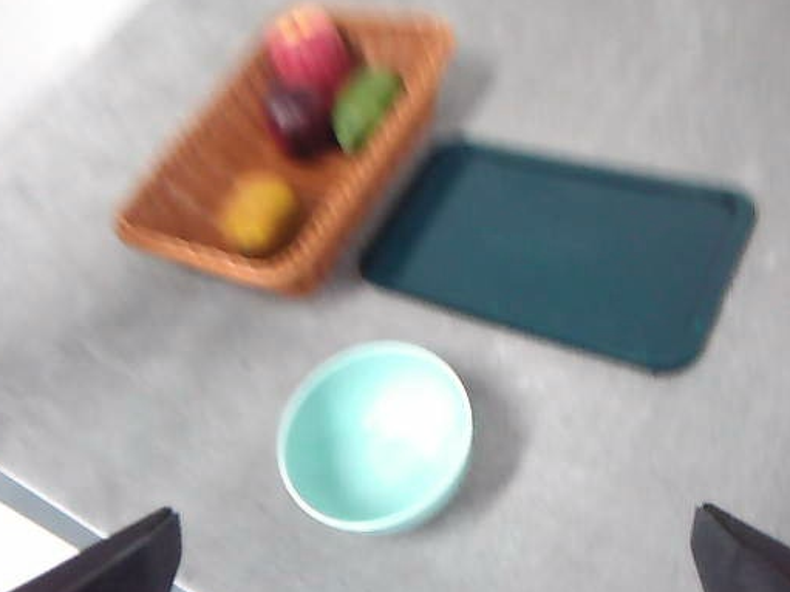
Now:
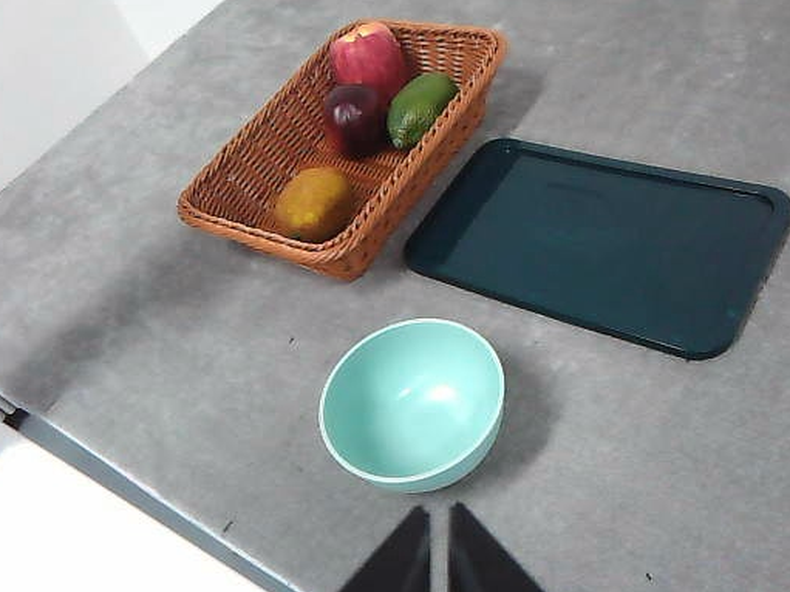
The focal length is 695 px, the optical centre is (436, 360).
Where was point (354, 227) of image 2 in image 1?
[304, 243]
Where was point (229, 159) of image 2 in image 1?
[167, 168]
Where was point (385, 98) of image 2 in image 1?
[330, 99]
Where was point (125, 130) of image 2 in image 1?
[54, 135]
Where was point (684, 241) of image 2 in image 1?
[647, 248]
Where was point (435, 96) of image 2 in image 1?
[381, 95]
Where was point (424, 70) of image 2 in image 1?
[369, 63]
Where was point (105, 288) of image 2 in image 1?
[43, 313]
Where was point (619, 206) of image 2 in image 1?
[579, 211]
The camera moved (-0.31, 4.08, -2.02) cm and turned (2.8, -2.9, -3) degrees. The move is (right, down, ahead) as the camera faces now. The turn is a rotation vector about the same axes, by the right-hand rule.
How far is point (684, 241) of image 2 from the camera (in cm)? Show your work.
Match in image 1: (647, 248)
Lens distortion: small
Corrected for the turn = (647, 248) rotated by (-2.8, 2.9, 3) degrees = (689, 293)
Disparity in y = 293 - 241 = 52 px
Pixels from centre = 293 - 360 = -67 px
Depth = (focal length · move down - pixels from centre · move ahead) / disparity = (695 · 4.08 - (-67) · (-2.02)) / 52 = (2835.6 - 135.34) / 52 = 2700.26 / 52 = 51.9 cm
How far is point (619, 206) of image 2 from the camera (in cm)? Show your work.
Match in image 1: (579, 211)
Lens distortion: small
Corrected for the turn = (579, 211) rotated by (-2.8, 2.9, 3) degrees = (621, 253)
Disparity in y = 253 - 206 = 47 px
Pixels from centre = 253 - 360 = -107 px
Depth = (focal length · move down - pixels from centre · move ahead) / disparity = (695 · 4.08 - (-107) · (-2.02)) / 47 = (2835.6 - 216.14) / 47 = 2619.46 / 47 = 55.7 cm
